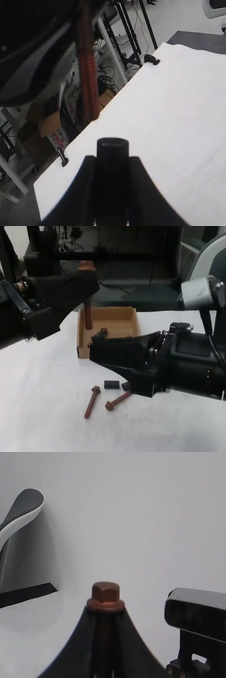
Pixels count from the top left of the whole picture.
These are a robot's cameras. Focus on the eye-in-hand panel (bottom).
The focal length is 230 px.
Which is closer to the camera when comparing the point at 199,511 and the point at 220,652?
the point at 220,652

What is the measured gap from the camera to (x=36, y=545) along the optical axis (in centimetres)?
76.7

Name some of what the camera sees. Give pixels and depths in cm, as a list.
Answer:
- rust-brown bolt (105, 596): 9.5 cm

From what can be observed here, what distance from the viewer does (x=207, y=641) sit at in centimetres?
18.0

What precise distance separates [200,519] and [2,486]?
0.674 metres

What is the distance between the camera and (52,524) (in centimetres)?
71.8

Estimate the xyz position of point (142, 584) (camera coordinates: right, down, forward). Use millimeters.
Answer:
(75, 49, 591)

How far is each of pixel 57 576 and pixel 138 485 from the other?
37.2cm

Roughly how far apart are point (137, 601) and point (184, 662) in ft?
1.434

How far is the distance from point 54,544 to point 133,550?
276 millimetres

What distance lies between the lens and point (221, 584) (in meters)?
0.508

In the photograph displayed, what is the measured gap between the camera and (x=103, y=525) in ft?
2.051

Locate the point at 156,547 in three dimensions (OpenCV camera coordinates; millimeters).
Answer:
(105, -43, 564)

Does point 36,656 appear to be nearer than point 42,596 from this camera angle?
Yes

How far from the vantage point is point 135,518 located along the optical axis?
0.580 m

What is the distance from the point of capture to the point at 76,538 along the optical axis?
0.678 meters

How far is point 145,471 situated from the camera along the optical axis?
55.4 cm

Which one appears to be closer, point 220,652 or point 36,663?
point 220,652
